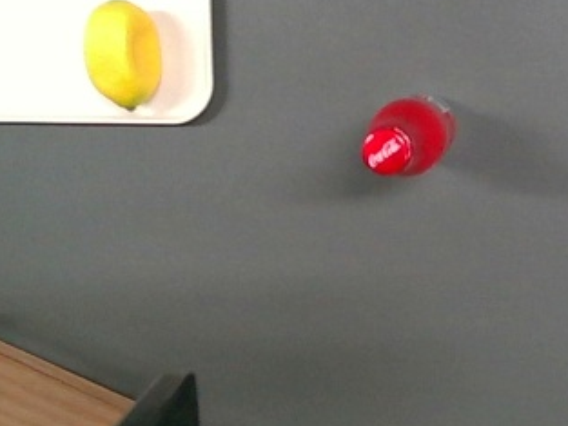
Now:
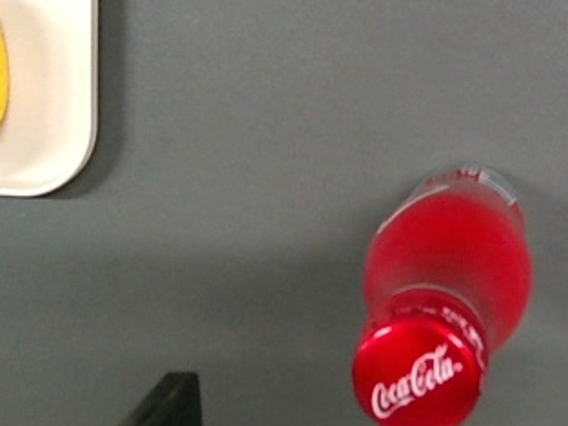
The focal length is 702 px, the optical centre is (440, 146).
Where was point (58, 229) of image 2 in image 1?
[192, 143]
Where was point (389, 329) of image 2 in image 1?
[373, 140]
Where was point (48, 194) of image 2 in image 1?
[186, 123]
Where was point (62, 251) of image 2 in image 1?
[194, 156]
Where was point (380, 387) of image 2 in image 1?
[371, 155]
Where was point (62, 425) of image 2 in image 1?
[198, 258]
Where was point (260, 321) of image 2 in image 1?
[310, 192]
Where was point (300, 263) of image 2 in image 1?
[332, 157]
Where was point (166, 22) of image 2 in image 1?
[250, 21]
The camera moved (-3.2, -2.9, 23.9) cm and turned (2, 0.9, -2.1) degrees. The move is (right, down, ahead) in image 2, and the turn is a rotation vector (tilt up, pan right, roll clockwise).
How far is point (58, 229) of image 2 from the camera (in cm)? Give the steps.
Match in image 1: (192, 143)
Lens distortion: small
With the camera's turn undone = (192, 143) rotated by (-2, -0.9, 2.1) degrees = (179, 158)
Shift in x = 179 - 58 = 121 px
Pixels from centre = 179 - 440 = -261 px
Depth = (focal length * move right - pixels from centre * move ahead) / shift = (702 * (-3.2) - (-261) * 23.9) / 121 = (-2246.4 - (-6237.9)) / 121 = 3991.5 / 121 = 33.0 cm
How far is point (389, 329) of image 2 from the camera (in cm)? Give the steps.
Match in image 1: (373, 140)
Lens distortion: small
With the camera's turn undone = (373, 140) rotated by (-2, -0.9, 2.1) degrees = (362, 162)
Shift in y = 162 - 329 = -167 px
Pixels from centre = 162 - 146 = 16 px
Depth = (focal length * move down - pixels from centre * move ahead) / shift = (702 * (-2.9) - 16 * 23.9) / (-167) = (-2035.8 - 382.4) / (-167) = -2418.2 / (-167) = 14.5 cm
